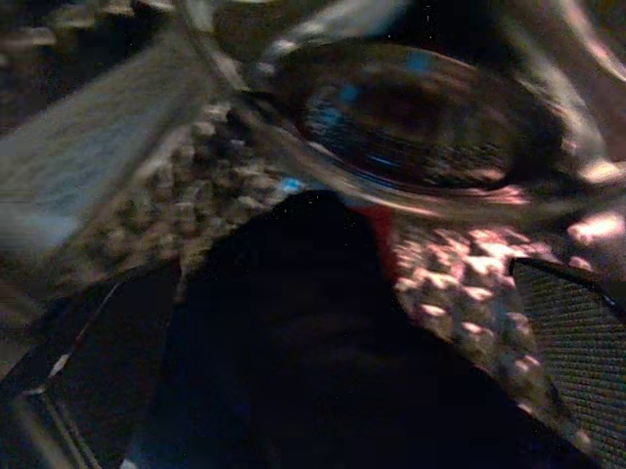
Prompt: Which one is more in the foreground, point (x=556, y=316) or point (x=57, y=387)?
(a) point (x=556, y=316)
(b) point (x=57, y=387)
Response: b

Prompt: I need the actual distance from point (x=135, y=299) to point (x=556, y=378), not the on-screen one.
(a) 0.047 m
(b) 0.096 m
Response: b

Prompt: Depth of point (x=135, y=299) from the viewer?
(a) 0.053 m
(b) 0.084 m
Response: b

